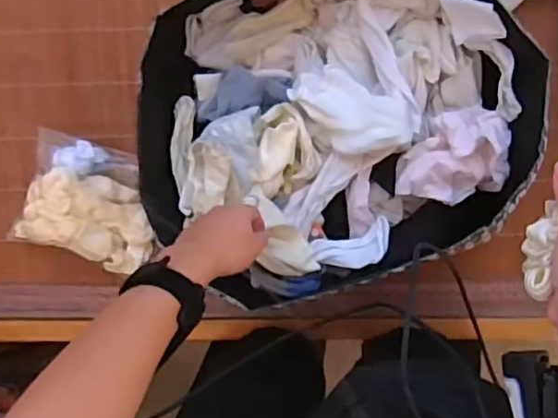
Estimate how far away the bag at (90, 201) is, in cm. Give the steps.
Opposite edges: (23, 202), (155, 241)
Physical span ≈ 18.4 cm
Apparent span = √((155 - 23)² + (241 - 202)²) = 138 px
Focal length ≈ 600 px
Depth = focal length · physical span / apparent span = 600 · 18.4 / 138 = 80.0 cm
